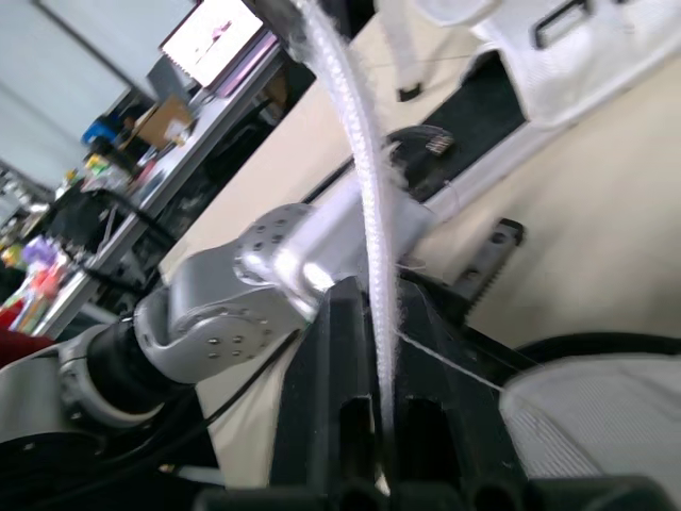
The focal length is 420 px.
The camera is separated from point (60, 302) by 1076 millimeters.
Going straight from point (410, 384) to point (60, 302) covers 1262 millimeters.
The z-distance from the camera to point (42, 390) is 238 millimeters.
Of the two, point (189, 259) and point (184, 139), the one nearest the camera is point (189, 259).
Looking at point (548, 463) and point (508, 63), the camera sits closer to point (548, 463).
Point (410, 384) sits 63 millimeters from the camera.
